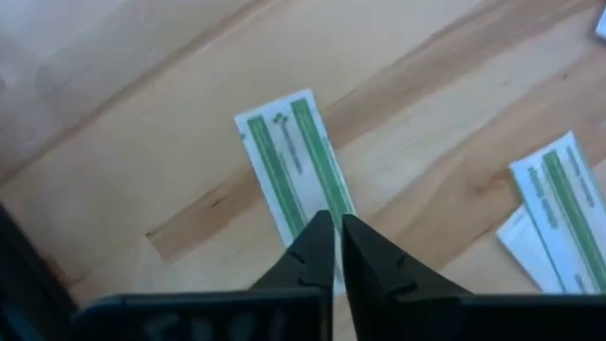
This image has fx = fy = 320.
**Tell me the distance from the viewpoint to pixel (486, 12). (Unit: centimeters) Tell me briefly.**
The z-distance from the camera to pixel (486, 12) is 13.4 centimeters.

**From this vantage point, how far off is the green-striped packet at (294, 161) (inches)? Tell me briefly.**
The distance from the camera to the green-striped packet at (294, 161) is 5.5 inches.

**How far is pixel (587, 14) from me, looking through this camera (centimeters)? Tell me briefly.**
The distance from the camera to pixel (587, 14) is 13.2 centimeters.

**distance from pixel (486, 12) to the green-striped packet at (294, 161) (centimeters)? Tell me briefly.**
The distance separating pixel (486, 12) and the green-striped packet at (294, 161) is roughly 10.3 centimeters.

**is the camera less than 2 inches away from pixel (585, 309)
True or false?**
True.

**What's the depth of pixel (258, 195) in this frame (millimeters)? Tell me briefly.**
The distance from the camera to pixel (258, 195) is 141 millimeters.

